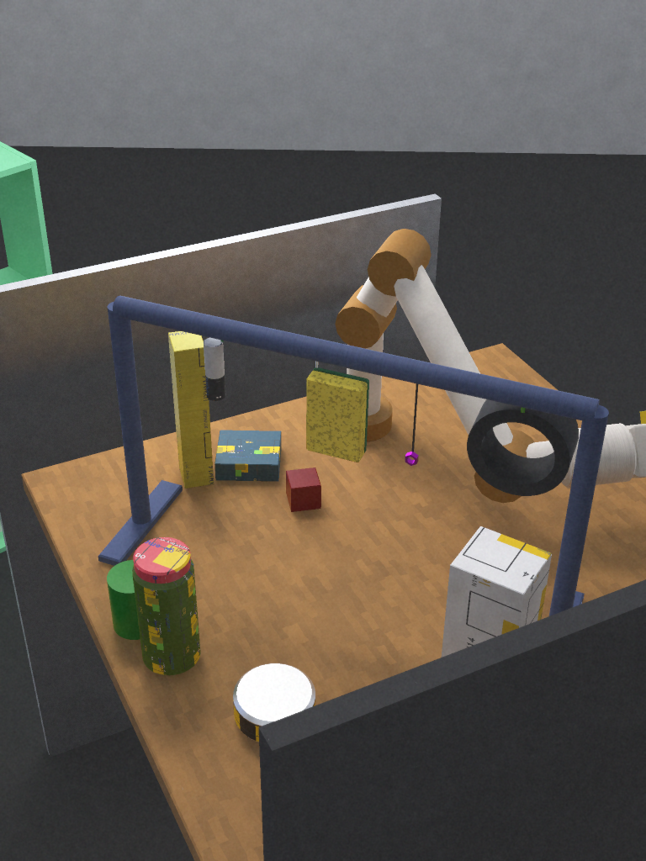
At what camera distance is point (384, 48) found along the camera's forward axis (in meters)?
4.34

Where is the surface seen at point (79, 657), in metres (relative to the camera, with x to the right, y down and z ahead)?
(-0.437, 0.407, 2.076)

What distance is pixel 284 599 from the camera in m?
1.35

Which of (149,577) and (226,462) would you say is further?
(226,462)

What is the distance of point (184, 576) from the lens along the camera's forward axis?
46.53 inches

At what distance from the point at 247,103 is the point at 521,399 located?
361.0 centimetres

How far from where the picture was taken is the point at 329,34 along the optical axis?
4318 mm

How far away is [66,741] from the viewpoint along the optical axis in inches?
85.68

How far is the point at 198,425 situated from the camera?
1460 millimetres

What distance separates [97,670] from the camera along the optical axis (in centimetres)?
211.5

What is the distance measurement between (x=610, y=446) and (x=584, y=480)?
0.787 ft

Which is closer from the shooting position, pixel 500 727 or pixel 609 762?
pixel 500 727

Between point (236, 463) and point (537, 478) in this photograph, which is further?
point (236, 463)

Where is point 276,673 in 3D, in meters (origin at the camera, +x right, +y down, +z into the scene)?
(-0.049, 0.255, 1.208)

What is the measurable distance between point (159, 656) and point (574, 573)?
0.45 meters

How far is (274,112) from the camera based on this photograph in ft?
14.75

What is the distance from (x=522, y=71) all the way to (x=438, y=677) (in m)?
4.00
